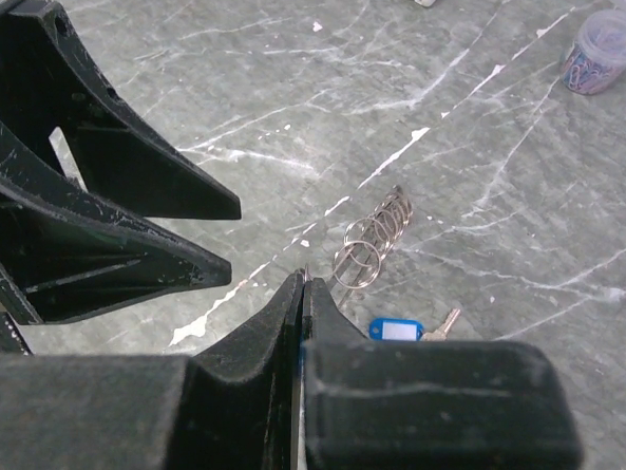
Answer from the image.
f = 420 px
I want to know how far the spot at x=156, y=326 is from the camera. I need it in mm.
Roughly 382 mm

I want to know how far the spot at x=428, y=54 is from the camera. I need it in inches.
Roughly 17.9 in

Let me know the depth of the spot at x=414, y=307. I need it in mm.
Roughly 372 mm

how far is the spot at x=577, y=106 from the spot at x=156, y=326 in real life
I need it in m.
Roughly 0.476 m

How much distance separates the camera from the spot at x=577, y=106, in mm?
Roughly 424 mm

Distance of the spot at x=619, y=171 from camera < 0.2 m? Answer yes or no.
No

